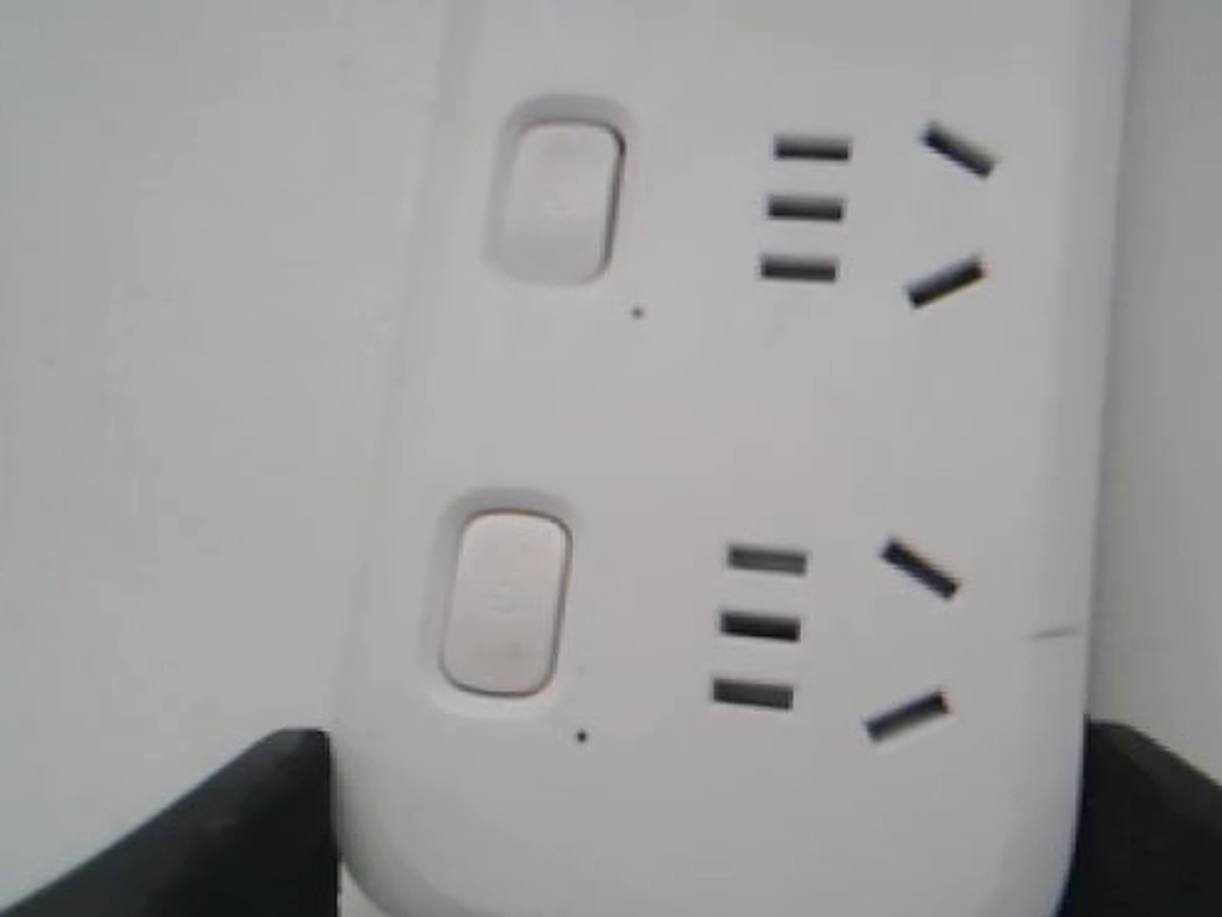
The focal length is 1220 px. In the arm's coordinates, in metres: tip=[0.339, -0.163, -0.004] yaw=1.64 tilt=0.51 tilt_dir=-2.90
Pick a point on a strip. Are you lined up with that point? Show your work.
Strip: pixel (720, 422)
Spot straight below the gripper: (706, 865)
Error right in the image ≈ 0.002 m
Error up in the image ≈ 0.042 m
Image right, in the arm's axes = (cos(yaw), sin(yaw)) = (cos(1.64), sin(1.64)) = (-0.069, 0.998)
Image up, in the arm's axes = (-sin(yaw), cos(yaw)) = (-0.998, -0.069)
Move = error right × image right + error up × image up = 0.002 × (-0.069, 0.998) + 0.042 × (-0.998, -0.069) = (-0.042, -0.001) m
New position = tip + move = (0.339, -0.163) + (-0.042, -0.001) = (0.297, -0.164) m
Length of the move = √((-0.042)² + (-0.001)²) = 0.042 m
Lined up (within 0.02 m)? 0.042 ≥ 0.02, so no
